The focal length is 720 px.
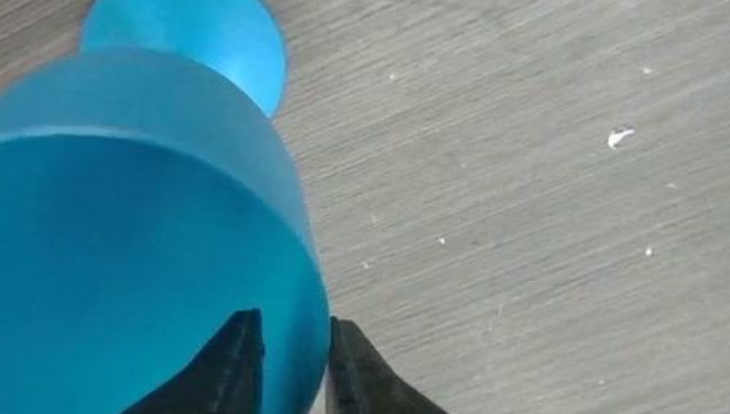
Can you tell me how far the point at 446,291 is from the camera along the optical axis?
0.330 meters

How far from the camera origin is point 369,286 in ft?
1.059

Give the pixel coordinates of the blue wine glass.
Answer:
(80, 266)

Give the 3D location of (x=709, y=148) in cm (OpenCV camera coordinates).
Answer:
(14.1, -2.4, 30.9)

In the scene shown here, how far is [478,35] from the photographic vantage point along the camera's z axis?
0.892 ft

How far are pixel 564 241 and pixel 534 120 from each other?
0.062 m

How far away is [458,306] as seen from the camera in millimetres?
335

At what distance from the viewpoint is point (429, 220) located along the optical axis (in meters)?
0.309

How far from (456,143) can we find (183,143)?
0.196 m

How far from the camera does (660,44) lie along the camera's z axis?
0.283 m

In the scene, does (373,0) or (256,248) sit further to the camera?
(373,0)

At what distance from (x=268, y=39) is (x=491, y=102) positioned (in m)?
0.090

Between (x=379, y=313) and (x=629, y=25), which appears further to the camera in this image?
(x=379, y=313)

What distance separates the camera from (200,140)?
11.2cm

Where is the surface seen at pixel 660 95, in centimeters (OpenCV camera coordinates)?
(11.5, -4.3, 29.3)

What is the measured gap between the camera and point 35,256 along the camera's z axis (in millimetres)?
165
